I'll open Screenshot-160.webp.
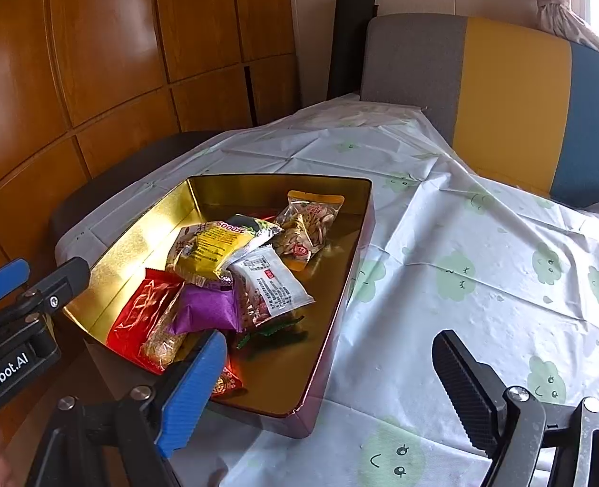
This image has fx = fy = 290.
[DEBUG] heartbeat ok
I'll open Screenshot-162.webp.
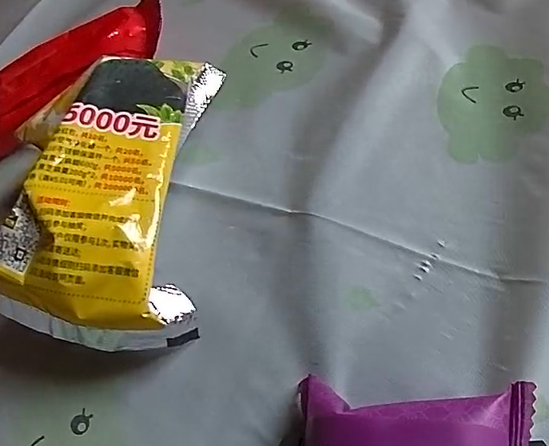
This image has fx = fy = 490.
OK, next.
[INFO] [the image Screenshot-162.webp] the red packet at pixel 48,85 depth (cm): 20
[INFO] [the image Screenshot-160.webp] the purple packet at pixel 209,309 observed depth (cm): 22
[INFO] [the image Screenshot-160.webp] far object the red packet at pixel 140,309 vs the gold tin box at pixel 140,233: gold tin box
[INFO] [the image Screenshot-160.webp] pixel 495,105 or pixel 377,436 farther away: pixel 495,105
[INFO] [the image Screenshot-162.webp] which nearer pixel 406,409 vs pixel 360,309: pixel 406,409
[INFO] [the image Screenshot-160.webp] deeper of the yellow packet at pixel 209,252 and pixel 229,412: yellow packet at pixel 209,252
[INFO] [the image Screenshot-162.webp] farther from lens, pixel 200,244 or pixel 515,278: pixel 200,244
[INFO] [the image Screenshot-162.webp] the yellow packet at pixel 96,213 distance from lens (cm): 13
